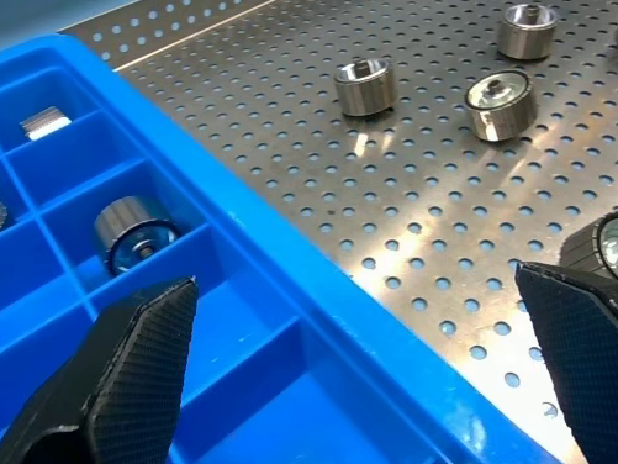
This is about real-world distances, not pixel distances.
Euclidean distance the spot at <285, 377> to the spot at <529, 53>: 278 mm.
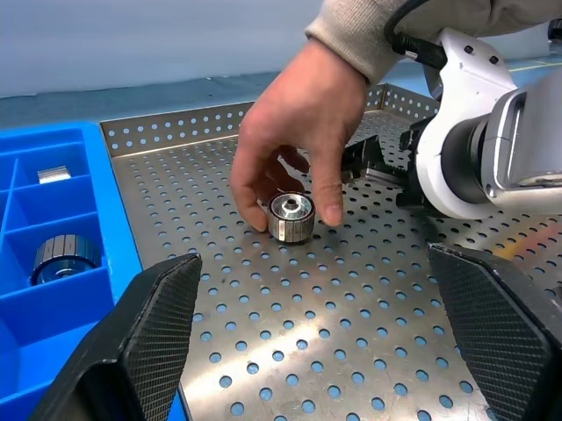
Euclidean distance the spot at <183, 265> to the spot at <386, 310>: 170 mm.
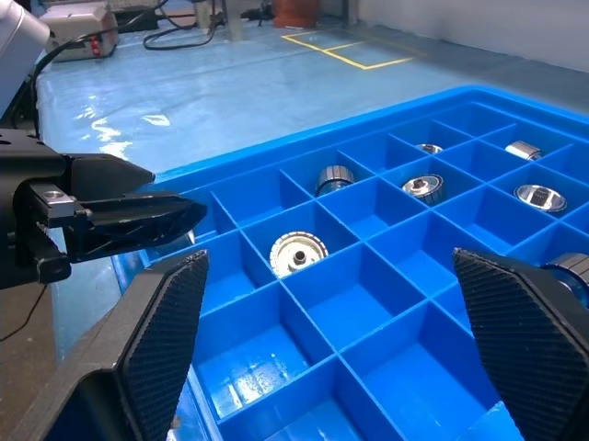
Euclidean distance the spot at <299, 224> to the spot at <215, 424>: 143 mm.
